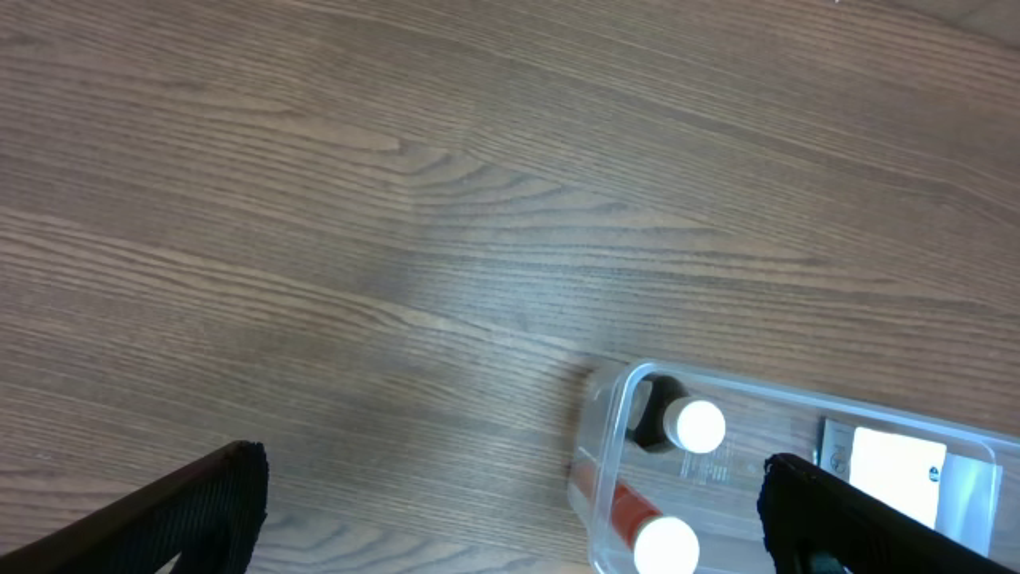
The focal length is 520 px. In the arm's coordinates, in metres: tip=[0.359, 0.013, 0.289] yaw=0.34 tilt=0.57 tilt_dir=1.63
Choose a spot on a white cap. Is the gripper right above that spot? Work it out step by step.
White cap: pixel (692, 420)
Going straight down, the gripper lands at: (440, 367)
Gap right in the picture ≈ 0.138 m
Gap up in the picture ≈ -0.023 m
Picture right, in the arm's axes = (cos(yaw), sin(yaw)) = (cos(0.34), sin(0.34)) = (0.943, 0.333)
Picture up, in the arm's axes = (-sin(yaw), cos(yaw)) = (-0.333, 0.943)
Move = gap right × picture right + gap up × picture up = 0.138 × (0.943, 0.333) + (-0.023) × (-0.333, 0.943) = (0.138, 0.024) m
Goal = tip + move = (0.359, 0.013) + (0.138, 0.024) = (0.497, 0.037) m
Distance to move = √(0.138² + 0.024²) = 0.140 m
Lined up (within 0.02 m)? 0.140 ≥ 0.02, so no
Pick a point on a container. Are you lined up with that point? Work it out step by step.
Container: pixel (703, 487)
Going straight down, the gripper lands at: (440, 367)
Gap right in the picture ≈ 0.210 m
Gap up in the picture ≈ -0.096 m
Picture right, in the arm's axes = (cos(yaw), sin(yaw)) = (cos(0.34), sin(0.34)) = (0.943, 0.333)
Picture up, in the arm's axes = (-sin(yaw), cos(yaw)) = (-0.333, 0.943)
Move = gap right × picture right + gap up × picture up = 0.210 × (0.943, 0.333) + (-0.096) × (-0.333, 0.943) = (0.230, -0.021) m
Goal = tip + move = (0.359, 0.013) + (0.230, -0.021) = (0.589, -0.008) m
Distance to move = √(0.230² + (-0.021)²) = 0.231 m
Lined up (within 0.02 m)? 0.231 ≥ 0.02, so no
